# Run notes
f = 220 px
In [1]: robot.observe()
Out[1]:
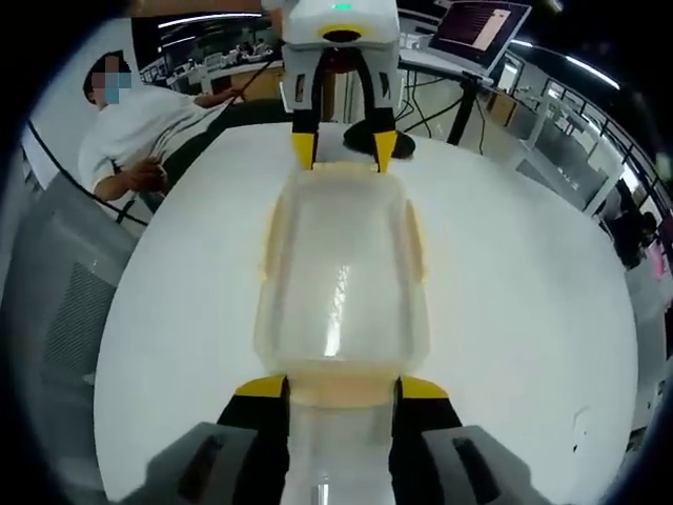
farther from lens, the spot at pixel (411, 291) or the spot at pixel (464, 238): The spot at pixel (464, 238).
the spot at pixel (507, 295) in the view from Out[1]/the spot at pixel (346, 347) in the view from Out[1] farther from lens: The spot at pixel (507, 295) in the view from Out[1].
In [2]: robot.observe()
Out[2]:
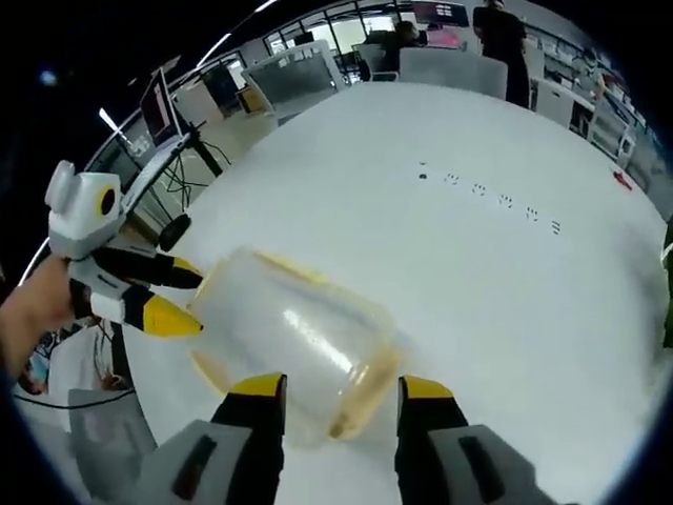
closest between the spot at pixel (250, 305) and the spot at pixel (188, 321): The spot at pixel (188, 321).
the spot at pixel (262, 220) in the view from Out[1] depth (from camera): 0.209 metres.
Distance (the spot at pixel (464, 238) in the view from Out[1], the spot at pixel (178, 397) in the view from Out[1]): 0.311 metres.
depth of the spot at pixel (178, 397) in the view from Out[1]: 0.123 metres.
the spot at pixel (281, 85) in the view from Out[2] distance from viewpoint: 0.782 metres.
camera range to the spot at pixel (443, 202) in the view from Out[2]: 0.248 metres.
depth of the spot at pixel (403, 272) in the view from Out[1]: 0.170 metres.
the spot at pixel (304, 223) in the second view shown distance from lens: 0.296 metres.
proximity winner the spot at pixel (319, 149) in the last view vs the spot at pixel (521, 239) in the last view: The spot at pixel (521, 239) in the last view.
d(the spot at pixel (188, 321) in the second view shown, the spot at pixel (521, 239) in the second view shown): 0.340 metres.
